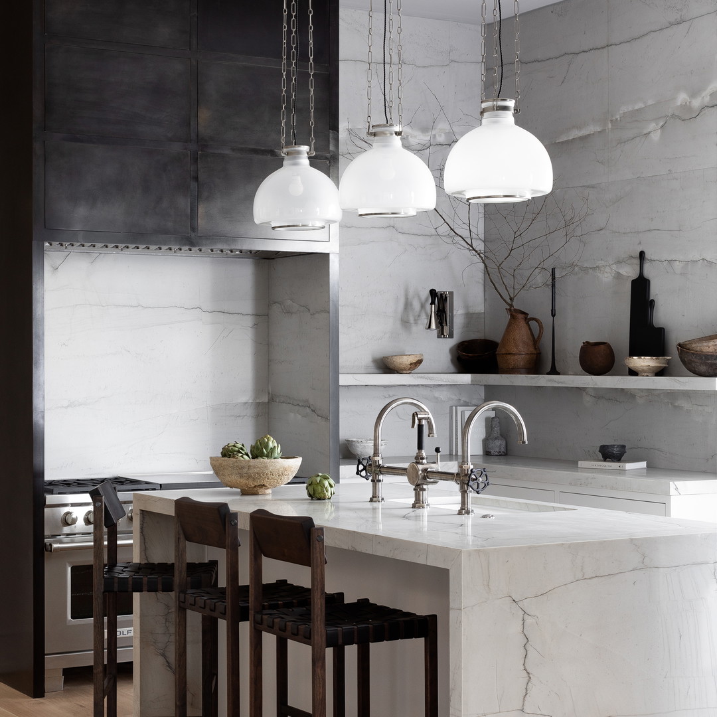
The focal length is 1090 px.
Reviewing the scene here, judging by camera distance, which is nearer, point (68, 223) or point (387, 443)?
point (68, 223)

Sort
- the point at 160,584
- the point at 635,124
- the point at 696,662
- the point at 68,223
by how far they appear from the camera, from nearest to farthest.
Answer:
the point at 696,662 < the point at 160,584 < the point at 68,223 < the point at 635,124

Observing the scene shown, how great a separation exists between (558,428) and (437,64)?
84.8 inches

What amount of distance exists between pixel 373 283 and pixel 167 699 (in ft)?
8.68

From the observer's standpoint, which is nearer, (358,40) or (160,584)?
(160,584)

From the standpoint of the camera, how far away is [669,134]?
514 cm

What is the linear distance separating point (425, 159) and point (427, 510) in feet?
10.1

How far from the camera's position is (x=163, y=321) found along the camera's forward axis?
5328mm

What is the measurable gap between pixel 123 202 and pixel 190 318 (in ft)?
2.96

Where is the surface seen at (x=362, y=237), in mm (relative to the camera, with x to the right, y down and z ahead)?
(20, -660, 5930)

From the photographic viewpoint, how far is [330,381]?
5.11 meters

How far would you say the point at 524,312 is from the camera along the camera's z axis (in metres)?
5.97

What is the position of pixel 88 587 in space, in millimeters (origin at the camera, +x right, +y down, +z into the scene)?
(-1149, 977, 4633)

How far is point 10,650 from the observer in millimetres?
4789

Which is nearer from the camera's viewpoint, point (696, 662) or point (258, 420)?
point (696, 662)

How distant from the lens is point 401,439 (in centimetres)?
607

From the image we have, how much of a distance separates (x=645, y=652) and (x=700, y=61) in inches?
125

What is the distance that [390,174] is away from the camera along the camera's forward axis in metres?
3.22

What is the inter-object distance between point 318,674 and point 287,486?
62.6 inches

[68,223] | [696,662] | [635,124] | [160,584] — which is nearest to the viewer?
[696,662]

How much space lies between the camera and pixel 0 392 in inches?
193

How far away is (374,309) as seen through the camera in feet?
19.6

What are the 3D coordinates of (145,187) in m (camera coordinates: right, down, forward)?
(-0.92, -0.74, 4.68)
